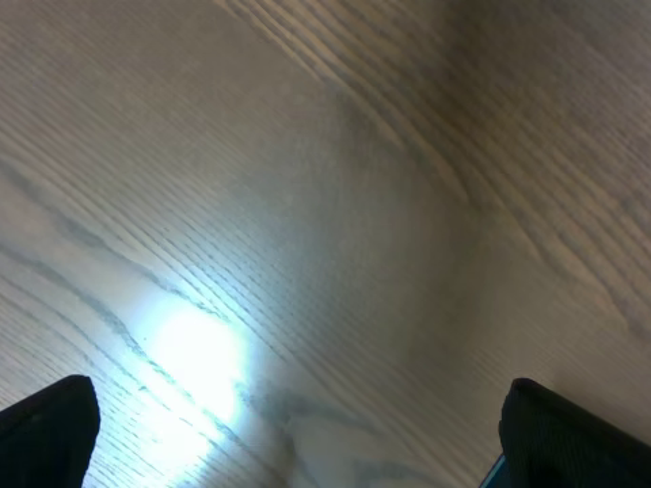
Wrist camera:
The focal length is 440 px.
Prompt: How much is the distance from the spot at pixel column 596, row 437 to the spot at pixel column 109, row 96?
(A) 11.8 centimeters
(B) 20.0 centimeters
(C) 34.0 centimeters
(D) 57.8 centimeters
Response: (C) 34.0 centimeters

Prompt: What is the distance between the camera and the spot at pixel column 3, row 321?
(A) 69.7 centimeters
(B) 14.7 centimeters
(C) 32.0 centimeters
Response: (C) 32.0 centimeters

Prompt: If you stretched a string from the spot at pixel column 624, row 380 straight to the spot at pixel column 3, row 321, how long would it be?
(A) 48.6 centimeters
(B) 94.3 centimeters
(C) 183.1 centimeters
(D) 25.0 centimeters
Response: (A) 48.6 centimeters

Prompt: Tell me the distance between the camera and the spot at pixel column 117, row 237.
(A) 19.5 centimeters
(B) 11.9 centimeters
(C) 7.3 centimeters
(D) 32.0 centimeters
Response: (D) 32.0 centimeters

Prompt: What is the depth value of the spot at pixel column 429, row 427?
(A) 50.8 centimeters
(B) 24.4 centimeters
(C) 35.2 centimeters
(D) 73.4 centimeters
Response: (C) 35.2 centimeters

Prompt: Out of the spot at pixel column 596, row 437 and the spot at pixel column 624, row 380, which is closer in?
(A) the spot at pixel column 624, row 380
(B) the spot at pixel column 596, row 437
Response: (B) the spot at pixel column 596, row 437

